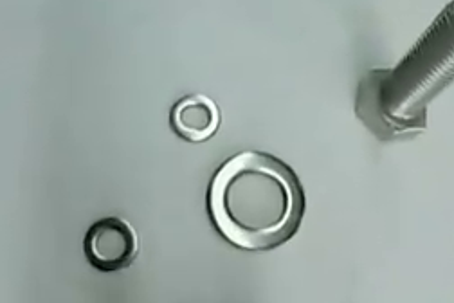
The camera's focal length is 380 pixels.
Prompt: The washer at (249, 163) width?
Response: Somewhere near 35 mm.

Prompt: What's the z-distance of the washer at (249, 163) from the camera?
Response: About 136 mm.

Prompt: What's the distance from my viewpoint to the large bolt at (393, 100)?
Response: 122 mm from the camera.

